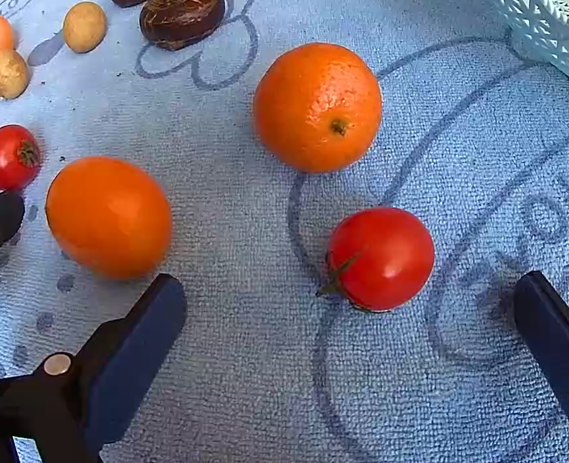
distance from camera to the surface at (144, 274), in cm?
12.2 cm
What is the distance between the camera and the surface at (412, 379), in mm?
96 mm
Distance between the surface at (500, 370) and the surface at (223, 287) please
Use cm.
8.1 cm
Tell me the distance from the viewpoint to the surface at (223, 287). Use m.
0.117 m
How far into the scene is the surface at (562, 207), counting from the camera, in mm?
108 mm
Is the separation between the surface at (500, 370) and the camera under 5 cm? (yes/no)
no
